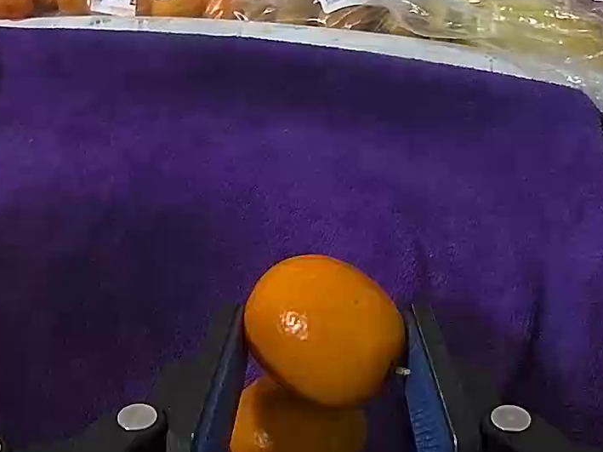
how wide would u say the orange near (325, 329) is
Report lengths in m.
roughly 0.034 m

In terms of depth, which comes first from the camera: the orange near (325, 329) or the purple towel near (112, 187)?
the orange

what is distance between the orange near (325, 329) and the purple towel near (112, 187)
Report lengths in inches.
roughly 5.7 in

